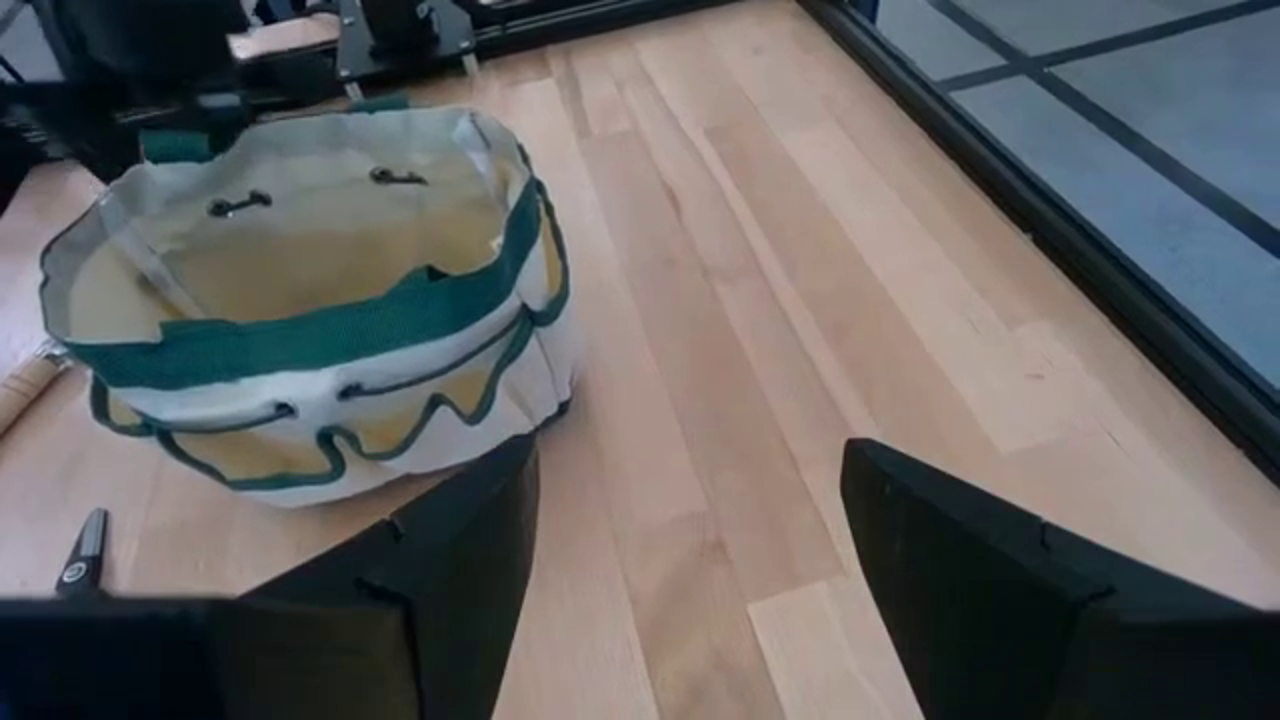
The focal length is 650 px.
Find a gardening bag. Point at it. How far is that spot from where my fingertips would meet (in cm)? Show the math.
Where the fingertips would meet: at (699, 466), depth ≈ 10.9 cm
Gardening bag: at (301, 319), depth ≈ 23.3 cm
Forward = object depth − fingertip depth = 23.3 − 10.9 = 12.4 cm
Right of the fingertips ≈ -13.2 cm
Down from the fingertips ≈ -3.2 cm
Distance = √(forward² + right² + down²) = √(12.4² + (-13.2)² + (-3.2)²) = 18.4 cm
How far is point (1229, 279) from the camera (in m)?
1.394
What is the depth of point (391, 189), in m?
0.303
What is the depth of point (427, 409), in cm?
24.7
